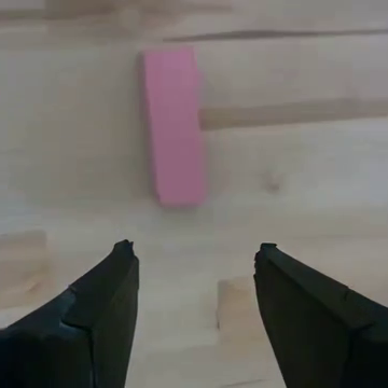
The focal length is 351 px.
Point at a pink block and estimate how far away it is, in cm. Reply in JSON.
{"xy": [176, 123], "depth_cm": 17.8}
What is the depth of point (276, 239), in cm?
20.4
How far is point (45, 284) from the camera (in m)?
0.19
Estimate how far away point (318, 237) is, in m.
0.21
